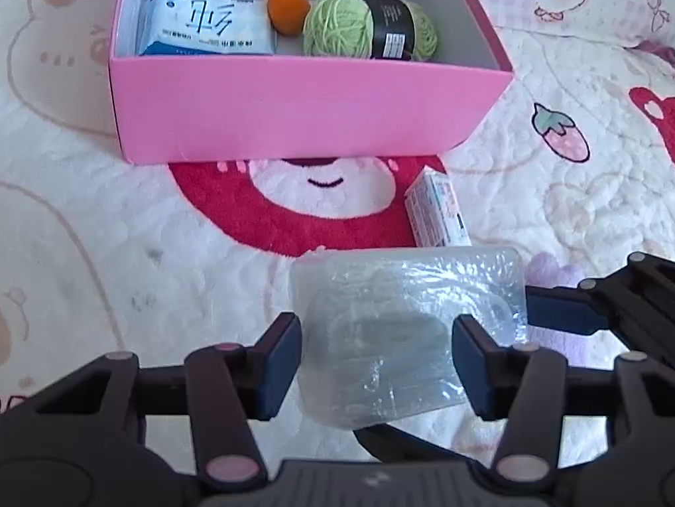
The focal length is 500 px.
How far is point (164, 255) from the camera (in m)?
0.306
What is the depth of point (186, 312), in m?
0.292
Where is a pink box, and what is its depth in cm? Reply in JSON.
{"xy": [304, 113], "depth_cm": 33.5}
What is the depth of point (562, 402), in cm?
7.8
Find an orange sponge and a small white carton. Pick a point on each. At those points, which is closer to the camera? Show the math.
Orange sponge: pixel (286, 8), depth ≈ 42.9 cm
Small white carton: pixel (438, 209), depth ≈ 35.5 cm
Compare the depths: 35.5 < 42.9
Answer: small white carton
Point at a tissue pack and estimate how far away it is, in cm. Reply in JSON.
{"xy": [205, 26], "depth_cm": 39.8}
